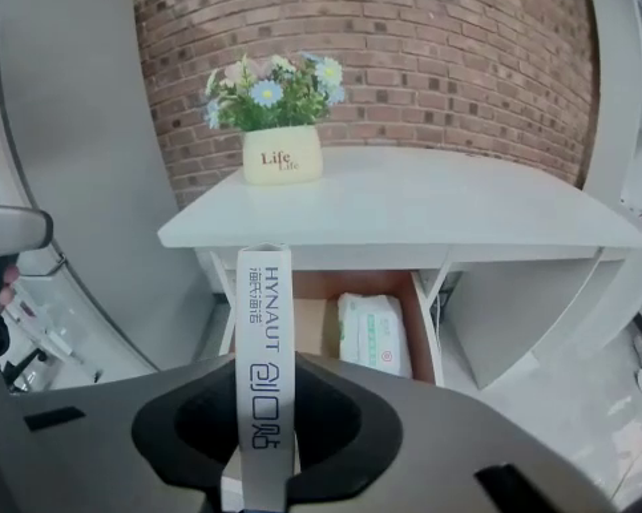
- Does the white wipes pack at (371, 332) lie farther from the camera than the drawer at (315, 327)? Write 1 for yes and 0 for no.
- 0
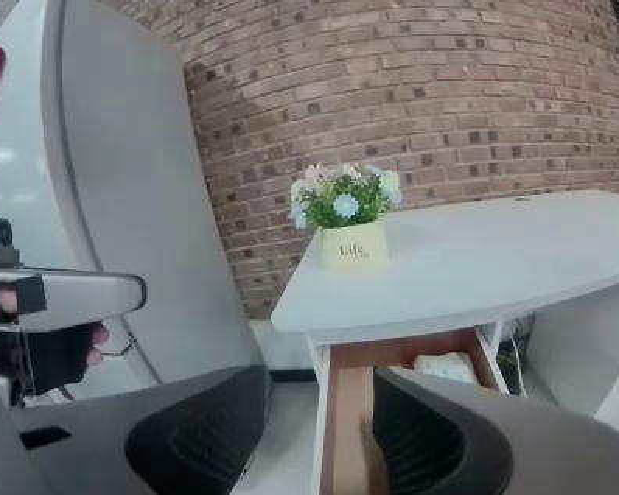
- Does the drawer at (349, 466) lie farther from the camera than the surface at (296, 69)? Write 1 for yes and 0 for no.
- 0
